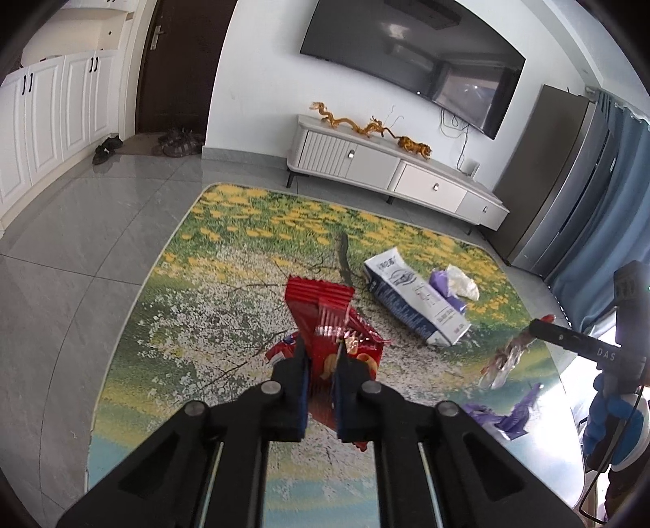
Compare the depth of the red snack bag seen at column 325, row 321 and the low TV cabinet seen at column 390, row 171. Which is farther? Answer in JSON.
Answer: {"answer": "low TV cabinet"}
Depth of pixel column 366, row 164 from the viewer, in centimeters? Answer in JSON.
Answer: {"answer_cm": 136}
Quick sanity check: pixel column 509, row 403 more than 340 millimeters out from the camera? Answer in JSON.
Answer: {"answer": false}
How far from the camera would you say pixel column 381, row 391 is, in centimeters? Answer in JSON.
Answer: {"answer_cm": 7}
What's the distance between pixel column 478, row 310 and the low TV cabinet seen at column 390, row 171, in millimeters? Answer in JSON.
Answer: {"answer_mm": 1302}
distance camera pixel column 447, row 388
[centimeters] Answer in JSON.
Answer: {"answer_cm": 21}
